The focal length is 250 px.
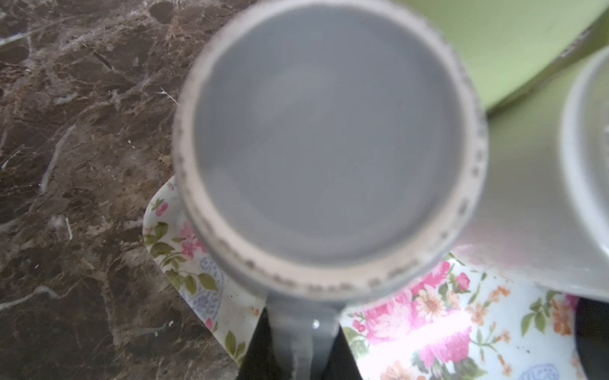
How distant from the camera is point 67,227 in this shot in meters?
0.144

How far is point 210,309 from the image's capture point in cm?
13.2

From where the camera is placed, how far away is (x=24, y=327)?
13.7cm

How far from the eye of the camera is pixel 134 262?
143 millimetres

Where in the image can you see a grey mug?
[328,141]

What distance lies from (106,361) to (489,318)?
0.213 m

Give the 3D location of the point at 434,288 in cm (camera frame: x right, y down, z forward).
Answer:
(7.3, 5.1, 14.5)

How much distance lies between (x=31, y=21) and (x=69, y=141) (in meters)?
0.087

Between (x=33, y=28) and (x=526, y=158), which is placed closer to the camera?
(x=526, y=158)

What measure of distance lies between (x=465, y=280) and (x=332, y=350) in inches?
4.42

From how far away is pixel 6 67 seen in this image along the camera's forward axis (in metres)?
0.153

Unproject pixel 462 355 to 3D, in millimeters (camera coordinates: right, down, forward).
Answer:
(85, 83, 142)

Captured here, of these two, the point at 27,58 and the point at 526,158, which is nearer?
the point at 526,158

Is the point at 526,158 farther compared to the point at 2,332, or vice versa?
the point at 2,332

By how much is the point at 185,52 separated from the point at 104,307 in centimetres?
15.3

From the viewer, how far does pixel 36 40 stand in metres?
0.156

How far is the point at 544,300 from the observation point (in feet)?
0.485

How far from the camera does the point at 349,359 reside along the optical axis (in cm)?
6.9
